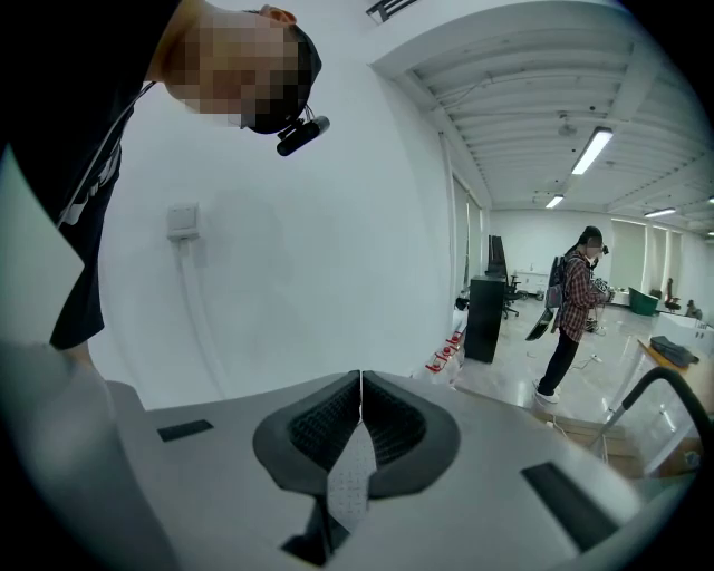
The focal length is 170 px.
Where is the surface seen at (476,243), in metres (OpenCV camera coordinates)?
(2.808, -1.107, 3.530)

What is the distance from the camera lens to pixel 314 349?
61.5 cm

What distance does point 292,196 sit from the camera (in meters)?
0.48

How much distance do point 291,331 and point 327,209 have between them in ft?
1.50

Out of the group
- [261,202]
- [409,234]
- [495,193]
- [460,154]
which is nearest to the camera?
[261,202]

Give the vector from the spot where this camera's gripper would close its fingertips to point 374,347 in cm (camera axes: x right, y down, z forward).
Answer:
(8.0, 26.1, 77.1)

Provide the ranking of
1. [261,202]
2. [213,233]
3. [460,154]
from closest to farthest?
[213,233]
[261,202]
[460,154]

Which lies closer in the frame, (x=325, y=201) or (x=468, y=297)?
(x=325, y=201)

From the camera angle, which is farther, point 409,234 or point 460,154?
point 460,154

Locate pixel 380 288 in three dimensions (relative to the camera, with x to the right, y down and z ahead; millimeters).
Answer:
(102, -5, 847)

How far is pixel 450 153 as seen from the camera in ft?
5.18

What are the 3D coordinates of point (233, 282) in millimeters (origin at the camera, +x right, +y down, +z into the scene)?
(-351, -18, 400)

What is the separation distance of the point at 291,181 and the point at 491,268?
15.047 ft

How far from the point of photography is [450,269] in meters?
1.63

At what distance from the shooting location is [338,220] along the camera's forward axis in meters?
0.62

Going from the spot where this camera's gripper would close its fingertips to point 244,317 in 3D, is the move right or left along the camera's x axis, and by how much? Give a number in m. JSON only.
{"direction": "left", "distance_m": 0.331}

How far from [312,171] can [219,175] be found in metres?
0.31

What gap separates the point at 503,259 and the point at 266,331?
5.21 m

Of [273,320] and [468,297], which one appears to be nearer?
[273,320]

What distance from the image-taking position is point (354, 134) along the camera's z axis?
600 millimetres

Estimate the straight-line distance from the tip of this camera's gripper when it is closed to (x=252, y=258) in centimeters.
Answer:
46.4

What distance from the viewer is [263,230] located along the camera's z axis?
0.44 metres

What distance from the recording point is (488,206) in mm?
3852

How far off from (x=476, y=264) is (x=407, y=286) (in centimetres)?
380.9

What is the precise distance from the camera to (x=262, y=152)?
0.38 metres

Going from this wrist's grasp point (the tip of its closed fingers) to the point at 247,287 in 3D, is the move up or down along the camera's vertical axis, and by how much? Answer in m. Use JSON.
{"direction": "up", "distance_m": 0.059}

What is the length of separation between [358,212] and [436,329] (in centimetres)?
135.2
